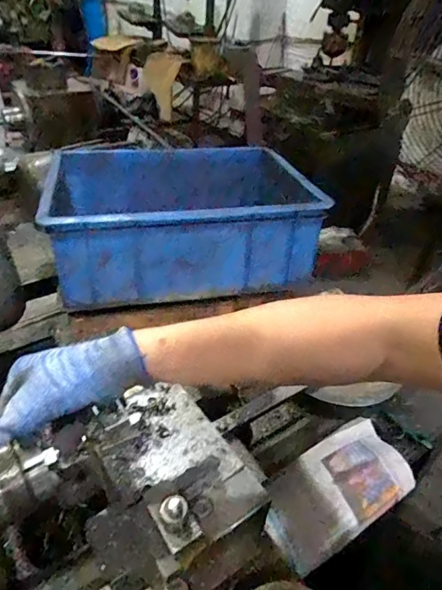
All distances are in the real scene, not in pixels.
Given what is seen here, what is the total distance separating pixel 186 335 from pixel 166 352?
0.02 meters

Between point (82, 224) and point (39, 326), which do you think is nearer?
point (82, 224)

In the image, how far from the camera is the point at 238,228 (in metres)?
0.61

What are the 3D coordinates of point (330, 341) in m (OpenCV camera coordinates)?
(0.083, 0.035, 0.332)

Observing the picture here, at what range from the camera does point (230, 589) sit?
1.252ft

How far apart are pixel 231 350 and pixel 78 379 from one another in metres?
0.12

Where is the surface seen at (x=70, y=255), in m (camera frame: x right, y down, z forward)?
(-0.197, -0.052, 0.570)

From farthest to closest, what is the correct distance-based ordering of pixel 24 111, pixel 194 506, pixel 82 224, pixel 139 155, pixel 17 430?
1. pixel 24 111
2. pixel 139 155
3. pixel 82 224
4. pixel 194 506
5. pixel 17 430

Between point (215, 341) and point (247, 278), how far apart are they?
0.33 metres

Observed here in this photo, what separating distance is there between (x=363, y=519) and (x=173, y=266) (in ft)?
1.40

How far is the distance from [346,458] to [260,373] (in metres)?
0.35

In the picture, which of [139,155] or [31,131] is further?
[31,131]

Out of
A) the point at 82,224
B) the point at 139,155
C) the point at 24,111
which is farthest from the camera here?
the point at 24,111

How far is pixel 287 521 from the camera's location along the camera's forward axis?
0.55m

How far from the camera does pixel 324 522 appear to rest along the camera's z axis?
1.846ft

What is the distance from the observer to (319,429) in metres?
0.57

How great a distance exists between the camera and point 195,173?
34.14 inches

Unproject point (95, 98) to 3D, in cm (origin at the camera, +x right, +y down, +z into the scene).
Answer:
(-35.9, -56.2, 124.2)

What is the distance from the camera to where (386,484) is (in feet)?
2.01

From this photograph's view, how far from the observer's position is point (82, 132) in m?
1.18

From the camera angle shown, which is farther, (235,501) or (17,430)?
(235,501)

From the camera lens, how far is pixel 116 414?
0.42 metres

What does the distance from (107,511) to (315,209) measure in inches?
17.97
